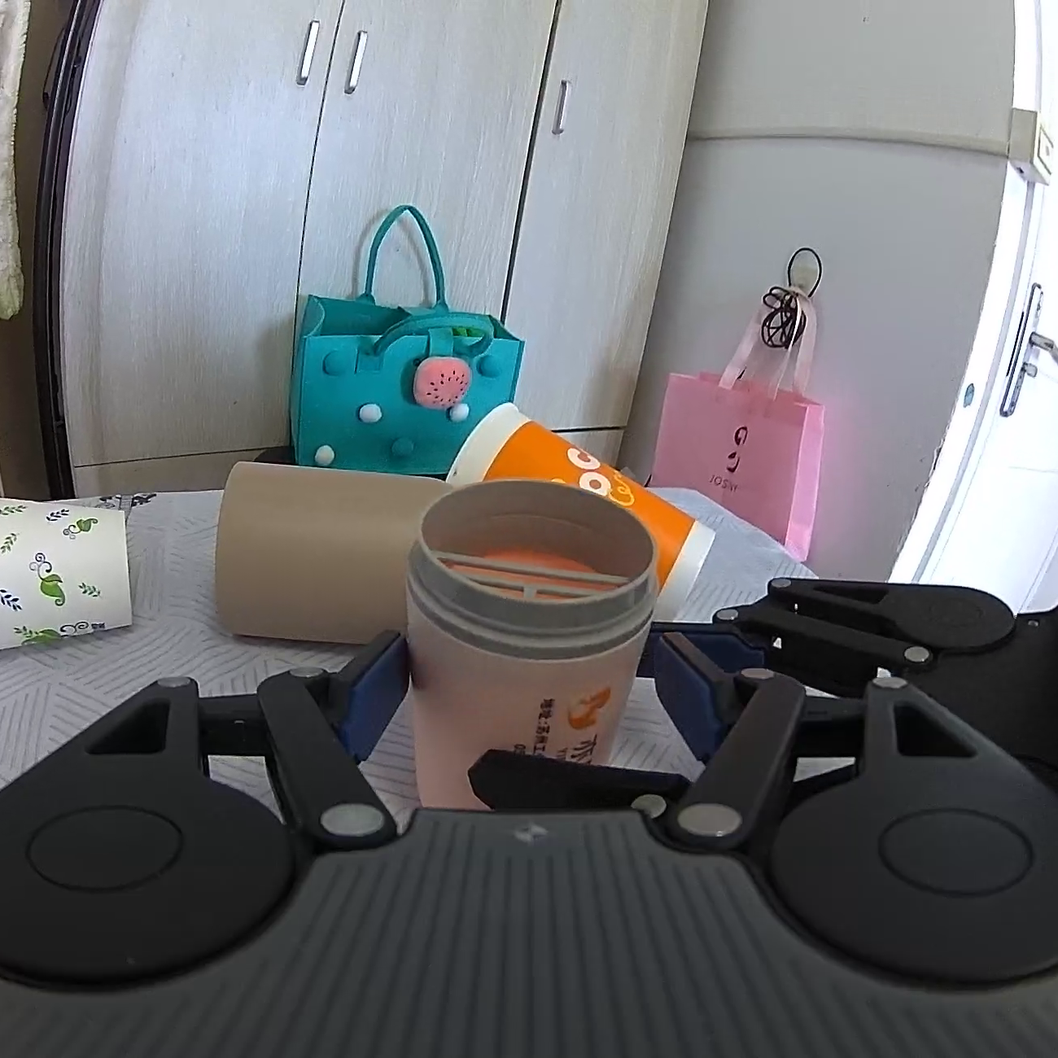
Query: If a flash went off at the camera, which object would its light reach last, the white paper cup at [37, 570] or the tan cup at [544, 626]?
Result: The white paper cup
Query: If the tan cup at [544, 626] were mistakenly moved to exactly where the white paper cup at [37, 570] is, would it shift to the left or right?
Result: Left
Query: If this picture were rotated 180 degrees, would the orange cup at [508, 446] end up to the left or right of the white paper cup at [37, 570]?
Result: Left
